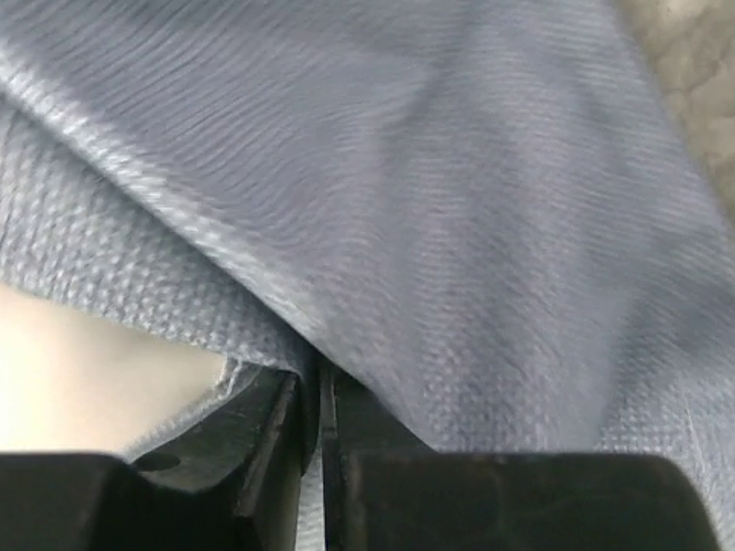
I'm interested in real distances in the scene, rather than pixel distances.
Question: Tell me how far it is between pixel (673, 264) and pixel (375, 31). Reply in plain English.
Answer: roughly 10.6 cm

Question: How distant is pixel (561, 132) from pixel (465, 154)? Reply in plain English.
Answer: Just about 2.9 cm.

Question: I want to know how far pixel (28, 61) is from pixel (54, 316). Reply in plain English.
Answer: 7.3 cm

